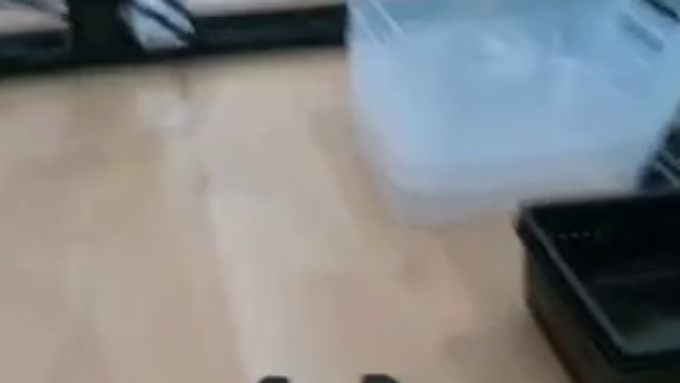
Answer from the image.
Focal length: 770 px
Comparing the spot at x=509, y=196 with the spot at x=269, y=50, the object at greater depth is the spot at x=269, y=50.
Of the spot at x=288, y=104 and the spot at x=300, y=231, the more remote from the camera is the spot at x=288, y=104.
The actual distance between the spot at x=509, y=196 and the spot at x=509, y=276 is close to 6.8 centimetres.
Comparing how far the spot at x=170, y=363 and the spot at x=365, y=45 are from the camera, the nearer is the spot at x=170, y=363.
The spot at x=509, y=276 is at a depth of 46.5 centimetres.
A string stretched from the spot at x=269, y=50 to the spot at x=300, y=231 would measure 27.1 centimetres.
